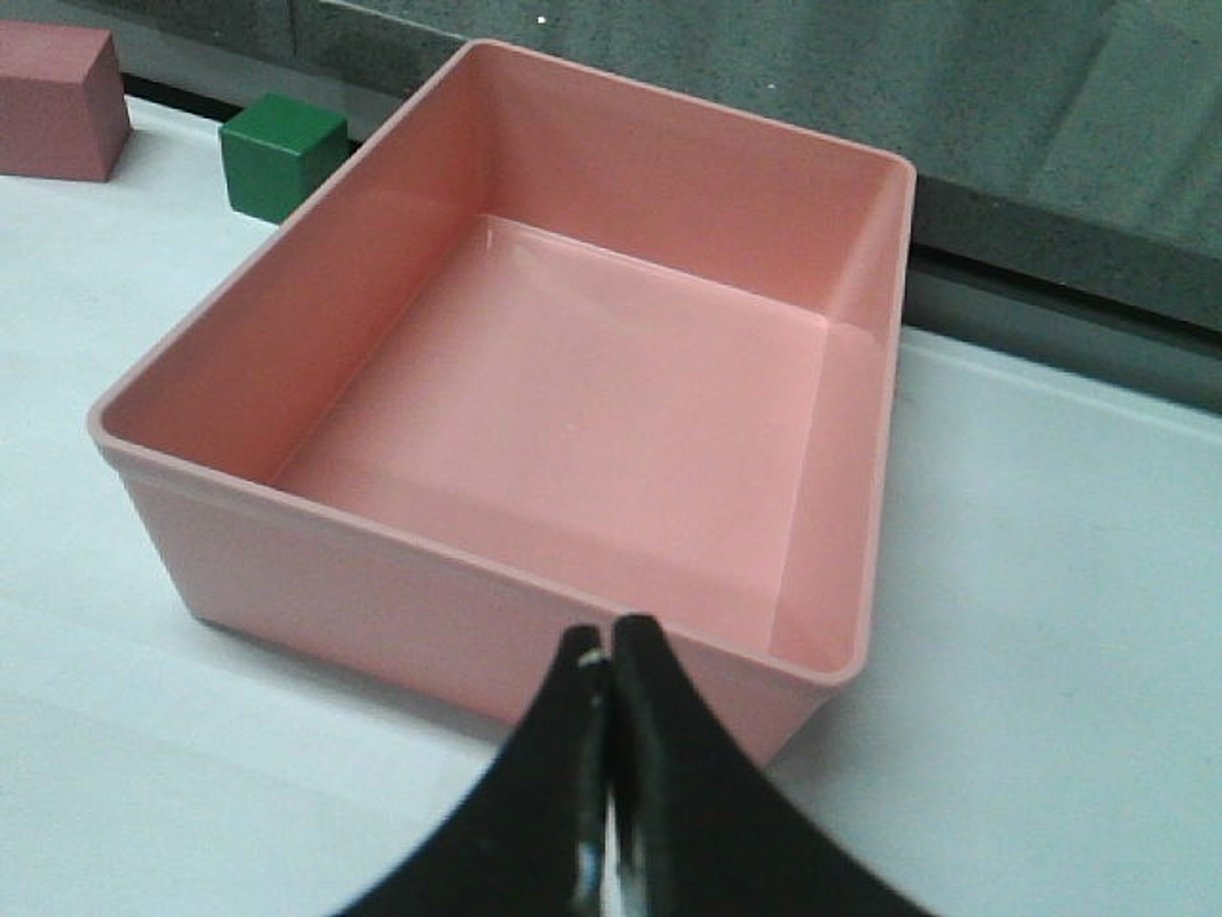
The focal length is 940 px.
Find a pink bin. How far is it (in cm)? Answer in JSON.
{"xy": [554, 371], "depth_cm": 47.1}
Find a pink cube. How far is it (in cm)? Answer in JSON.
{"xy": [65, 125], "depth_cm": 49.7}
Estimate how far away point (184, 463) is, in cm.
27.6
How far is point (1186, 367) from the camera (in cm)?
52.8
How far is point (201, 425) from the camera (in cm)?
33.3
